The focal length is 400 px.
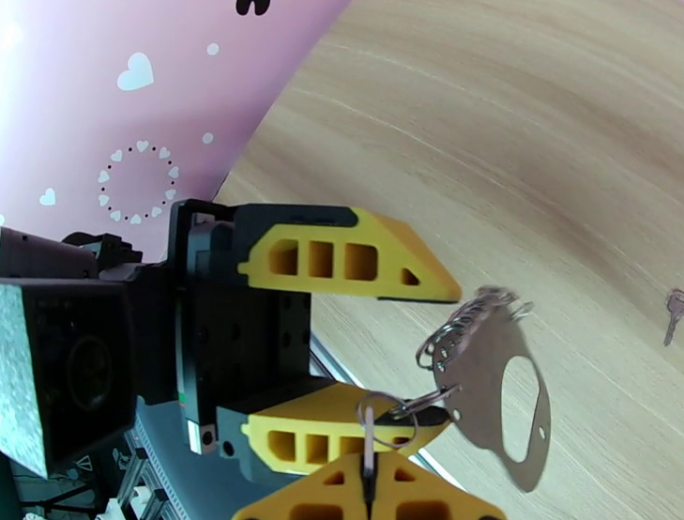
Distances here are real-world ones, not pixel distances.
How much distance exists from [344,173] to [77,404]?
0.487m

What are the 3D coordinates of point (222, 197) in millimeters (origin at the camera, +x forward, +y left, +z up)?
(691, 218, 114)

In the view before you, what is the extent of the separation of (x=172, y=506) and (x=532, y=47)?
38.91 inches

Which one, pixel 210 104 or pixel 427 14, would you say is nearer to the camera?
pixel 427 14

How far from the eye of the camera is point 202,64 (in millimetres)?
611

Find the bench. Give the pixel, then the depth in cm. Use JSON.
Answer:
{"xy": [558, 121], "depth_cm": 36.9}

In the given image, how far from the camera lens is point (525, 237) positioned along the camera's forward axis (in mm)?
372

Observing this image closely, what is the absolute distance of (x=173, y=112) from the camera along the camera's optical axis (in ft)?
2.063

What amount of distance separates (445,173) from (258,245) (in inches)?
14.62

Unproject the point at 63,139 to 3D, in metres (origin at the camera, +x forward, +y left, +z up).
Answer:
(0.515, 0.485, 0.212)

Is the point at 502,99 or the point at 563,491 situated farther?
the point at 502,99

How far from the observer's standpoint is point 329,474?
0.077m

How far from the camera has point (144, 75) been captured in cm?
55.4

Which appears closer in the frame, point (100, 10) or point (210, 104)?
point (100, 10)

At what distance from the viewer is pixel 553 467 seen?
0.980 feet

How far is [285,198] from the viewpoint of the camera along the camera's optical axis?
58.8 cm

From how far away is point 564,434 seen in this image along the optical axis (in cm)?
30.3

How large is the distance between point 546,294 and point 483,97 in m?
0.251
